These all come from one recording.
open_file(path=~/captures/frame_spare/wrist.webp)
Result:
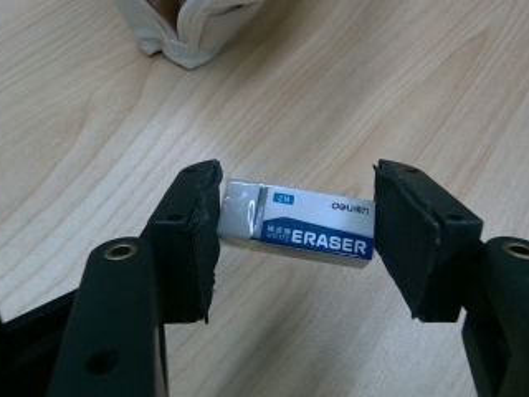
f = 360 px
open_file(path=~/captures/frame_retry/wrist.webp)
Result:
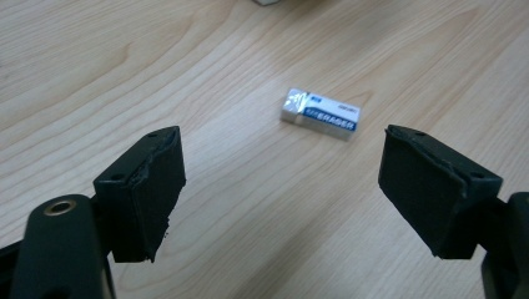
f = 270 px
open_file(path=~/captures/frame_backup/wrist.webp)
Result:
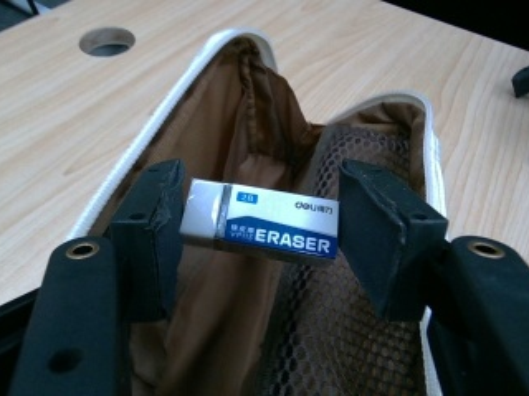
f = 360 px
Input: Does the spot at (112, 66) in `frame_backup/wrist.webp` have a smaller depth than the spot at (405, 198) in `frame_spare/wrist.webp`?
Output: No
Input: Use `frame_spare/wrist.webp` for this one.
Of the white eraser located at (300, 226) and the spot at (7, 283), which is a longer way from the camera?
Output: spot at (7, 283)
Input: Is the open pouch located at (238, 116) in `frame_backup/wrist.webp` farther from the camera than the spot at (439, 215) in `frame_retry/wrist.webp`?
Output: Yes
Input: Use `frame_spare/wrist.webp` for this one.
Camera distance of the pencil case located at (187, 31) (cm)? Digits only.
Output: 16.5
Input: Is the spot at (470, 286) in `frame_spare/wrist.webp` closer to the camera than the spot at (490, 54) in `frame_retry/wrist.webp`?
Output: Yes
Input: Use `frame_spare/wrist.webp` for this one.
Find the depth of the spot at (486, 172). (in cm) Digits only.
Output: 17.0
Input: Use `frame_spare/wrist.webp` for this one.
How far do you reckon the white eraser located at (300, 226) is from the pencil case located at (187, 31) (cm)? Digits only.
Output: 11.4
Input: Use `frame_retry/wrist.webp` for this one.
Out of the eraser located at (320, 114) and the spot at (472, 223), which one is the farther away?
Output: eraser located at (320, 114)
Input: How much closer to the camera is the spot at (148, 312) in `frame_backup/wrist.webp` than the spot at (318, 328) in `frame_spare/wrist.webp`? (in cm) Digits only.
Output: 5.5
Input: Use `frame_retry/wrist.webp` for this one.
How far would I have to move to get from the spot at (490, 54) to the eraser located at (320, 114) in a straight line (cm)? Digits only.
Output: 15.8
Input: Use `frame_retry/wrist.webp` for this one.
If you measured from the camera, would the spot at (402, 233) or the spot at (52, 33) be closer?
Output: spot at (402, 233)
